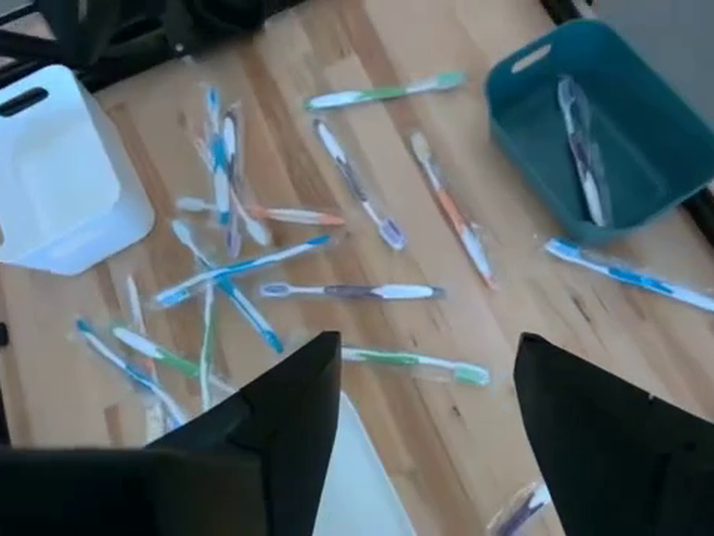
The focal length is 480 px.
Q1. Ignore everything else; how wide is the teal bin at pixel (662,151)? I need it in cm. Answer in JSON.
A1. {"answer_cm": 15.4}

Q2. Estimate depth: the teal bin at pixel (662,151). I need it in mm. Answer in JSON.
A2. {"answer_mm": 477}

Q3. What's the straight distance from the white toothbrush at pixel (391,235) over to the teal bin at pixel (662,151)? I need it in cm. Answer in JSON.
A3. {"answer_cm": 28.3}

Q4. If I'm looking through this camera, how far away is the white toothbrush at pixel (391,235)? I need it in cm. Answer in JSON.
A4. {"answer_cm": 50.4}

